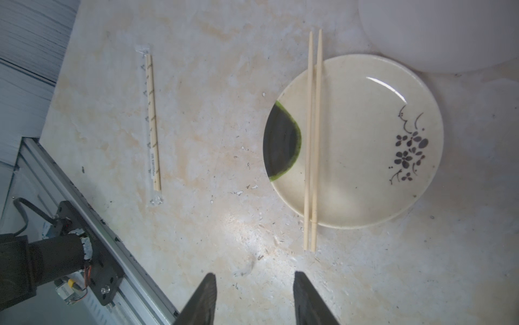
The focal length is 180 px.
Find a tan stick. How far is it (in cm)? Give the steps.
Position in the image: (155, 172)
Opposite edges: (147, 54), (156, 190)
Size in the image = sqrt((156 - 147)**2 + (190 - 54)**2) = 136 px
Physical size ~ 19.5 cm
Distance = focal length * physical size / size in the image = 180 * 19.5 / 136 = 25.8 cm
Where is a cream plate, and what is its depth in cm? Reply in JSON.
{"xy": [381, 117], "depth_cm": 16.9}
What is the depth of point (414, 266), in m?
0.164
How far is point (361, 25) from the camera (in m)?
0.178
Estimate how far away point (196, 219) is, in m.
0.250
